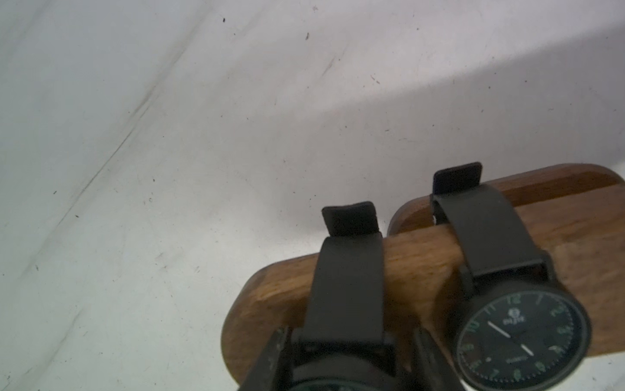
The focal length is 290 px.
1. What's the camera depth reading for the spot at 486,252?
0.08 meters
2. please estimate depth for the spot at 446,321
0.09 meters
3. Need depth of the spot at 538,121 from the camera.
0.14 meters
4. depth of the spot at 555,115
0.14 meters
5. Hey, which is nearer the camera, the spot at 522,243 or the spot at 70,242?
The spot at 522,243
